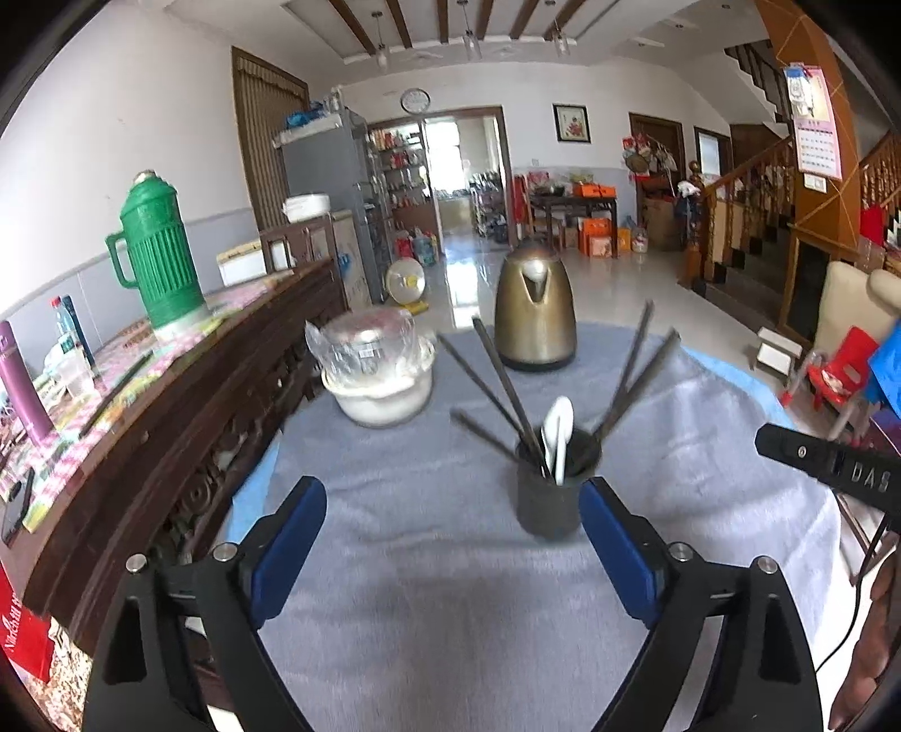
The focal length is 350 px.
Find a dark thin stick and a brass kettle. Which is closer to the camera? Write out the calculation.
Dark thin stick: at (536, 451), depth ≈ 31.0 cm
Brass kettle: at (533, 300), depth ≈ 52.8 cm
Compare the depths: 31.0 < 52.8
Answer: dark thin stick
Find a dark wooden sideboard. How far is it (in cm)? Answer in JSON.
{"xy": [242, 382], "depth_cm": 48.1}
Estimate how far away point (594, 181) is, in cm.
367.6
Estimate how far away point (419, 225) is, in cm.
409.4
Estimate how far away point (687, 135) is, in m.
3.083
